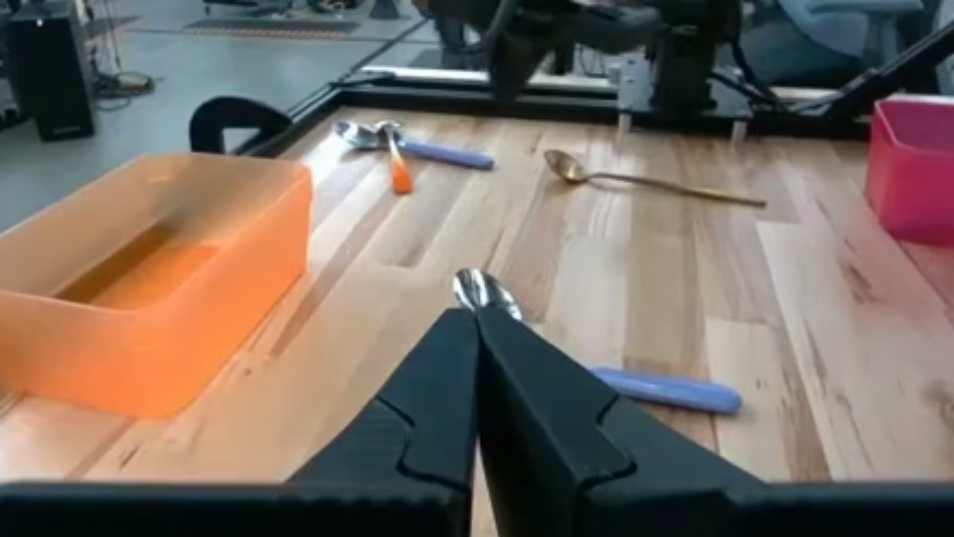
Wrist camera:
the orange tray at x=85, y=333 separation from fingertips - 25.9 centimetres
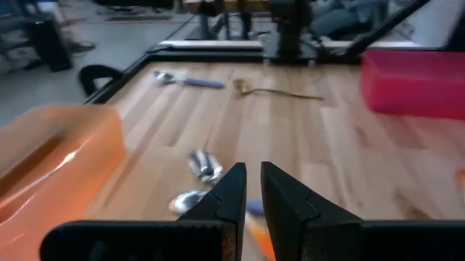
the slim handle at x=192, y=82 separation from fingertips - 43.4 centimetres
